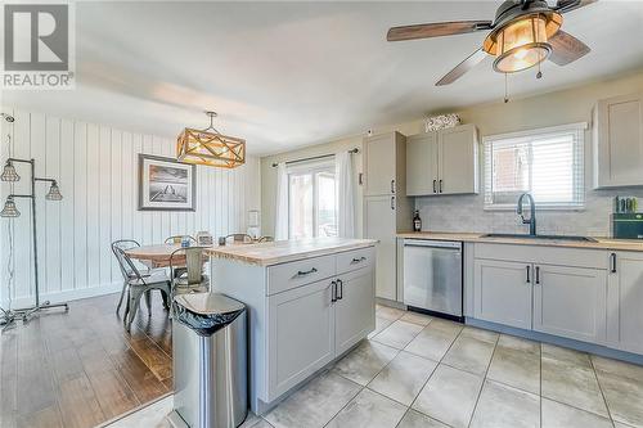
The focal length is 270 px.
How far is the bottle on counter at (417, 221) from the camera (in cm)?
374.4
